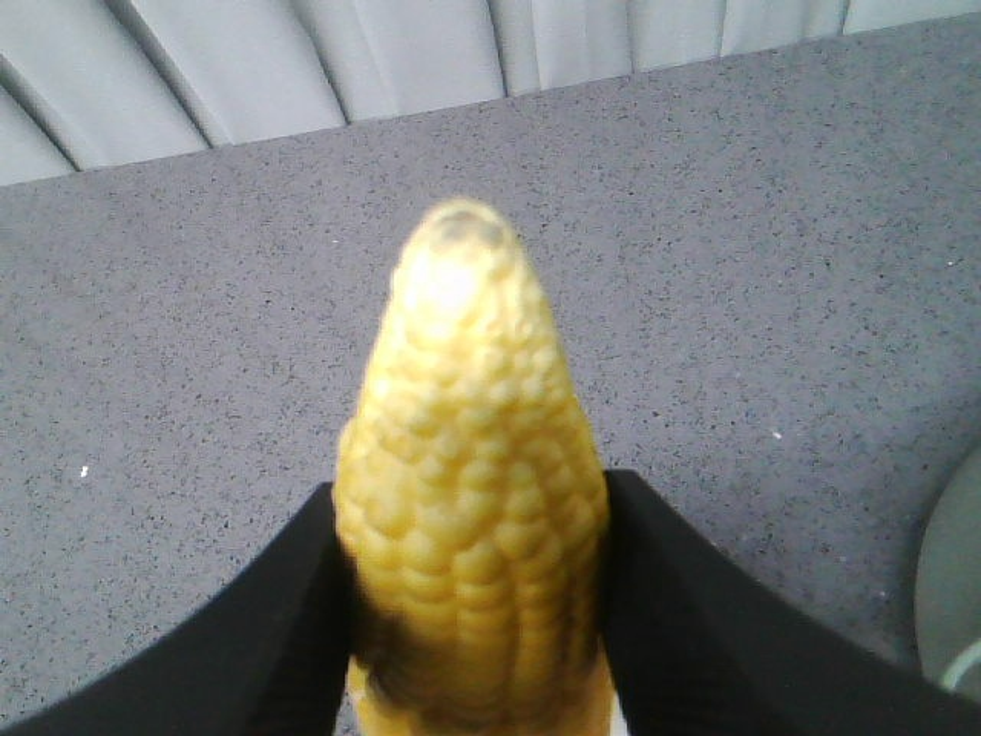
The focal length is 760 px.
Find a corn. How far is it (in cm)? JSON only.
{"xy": [471, 491], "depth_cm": 9.0}
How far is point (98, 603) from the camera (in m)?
0.453
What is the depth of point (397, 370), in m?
0.091
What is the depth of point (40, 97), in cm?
58.8
